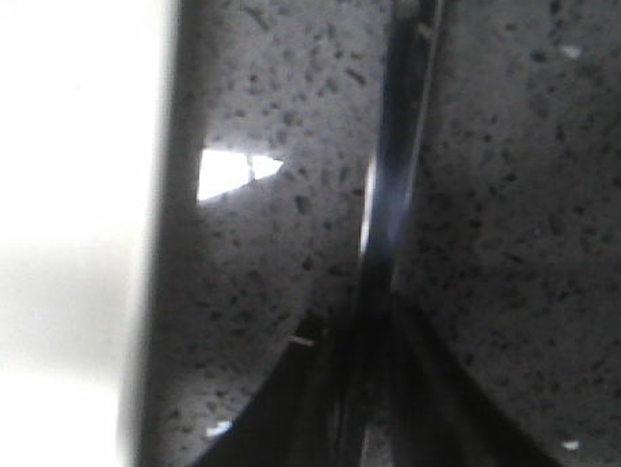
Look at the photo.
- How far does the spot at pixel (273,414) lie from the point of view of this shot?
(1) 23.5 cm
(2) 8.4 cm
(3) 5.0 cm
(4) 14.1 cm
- (2)
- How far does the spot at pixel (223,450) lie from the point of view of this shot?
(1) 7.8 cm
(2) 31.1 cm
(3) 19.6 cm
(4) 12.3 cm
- (1)
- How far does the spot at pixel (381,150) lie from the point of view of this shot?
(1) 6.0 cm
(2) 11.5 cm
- (2)
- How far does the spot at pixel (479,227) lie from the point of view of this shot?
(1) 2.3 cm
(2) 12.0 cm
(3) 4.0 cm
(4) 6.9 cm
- (2)
